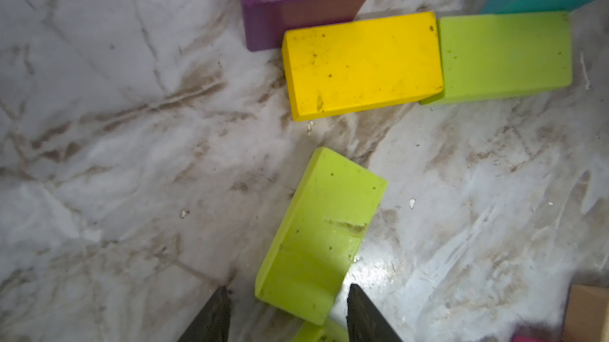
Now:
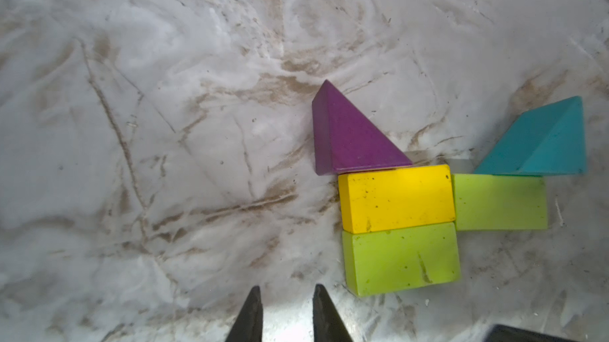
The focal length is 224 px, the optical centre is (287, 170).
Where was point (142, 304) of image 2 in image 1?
[39, 244]
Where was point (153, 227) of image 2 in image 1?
[33, 145]
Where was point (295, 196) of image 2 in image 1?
[223, 84]
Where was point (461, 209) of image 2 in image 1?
[451, 66]
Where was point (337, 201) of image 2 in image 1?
[282, 86]
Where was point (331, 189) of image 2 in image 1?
[272, 70]
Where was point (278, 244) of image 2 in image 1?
[208, 150]
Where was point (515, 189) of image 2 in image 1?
[528, 31]
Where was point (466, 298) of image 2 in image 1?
[462, 193]
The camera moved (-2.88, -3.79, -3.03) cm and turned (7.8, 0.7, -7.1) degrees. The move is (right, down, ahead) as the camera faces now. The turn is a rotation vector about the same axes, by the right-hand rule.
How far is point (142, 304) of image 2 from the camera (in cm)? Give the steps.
In image 1: (39, 244)
Lens distortion: small, but non-square pixels can throw off triangulation
Depth ≈ 11.4 cm
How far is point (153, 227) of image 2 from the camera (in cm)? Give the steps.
In image 1: (33, 145)
Lens distortion: small
Without the rotation = (33, 145) rotated by (-7.8, -0.7, 7.1) degrees = (34, 144)
Parallax in x = 34 - 153 = -119 px
Pixels from centre = 34 - 287 = -253 px
Depth = (focal length × move right - pixels from centre × move ahead) / parallax = (224 × (-2.88) - (-253) × (-3.03)) / (-119) = (-645.12 - 766.59) / (-119) = -1411.71 / (-119) = 11.9 cm
